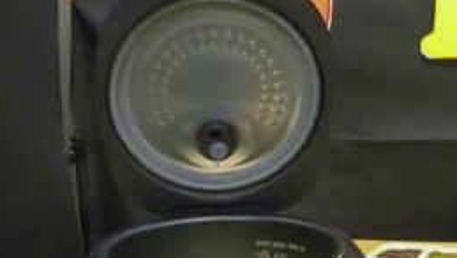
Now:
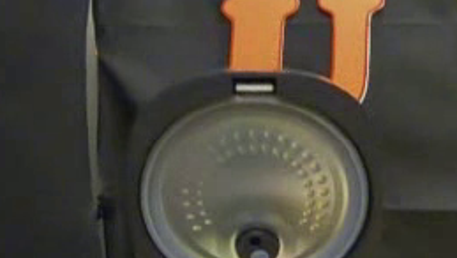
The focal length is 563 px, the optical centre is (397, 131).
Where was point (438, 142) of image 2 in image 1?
[397, 74]
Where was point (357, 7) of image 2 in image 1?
out of view
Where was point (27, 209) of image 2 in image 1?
[2, 151]
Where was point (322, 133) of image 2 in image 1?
[276, 31]
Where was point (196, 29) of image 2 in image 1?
out of view
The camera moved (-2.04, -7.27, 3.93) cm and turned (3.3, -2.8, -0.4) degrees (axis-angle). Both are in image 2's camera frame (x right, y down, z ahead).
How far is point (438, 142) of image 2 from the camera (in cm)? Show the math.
In image 1: (397, 74)
Lens distortion: too large to triangulate
Estimated depth: about 95.1 cm
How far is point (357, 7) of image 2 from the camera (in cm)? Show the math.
In image 1: out of view, so can't triangulate
Estimated depth: about 96.8 cm
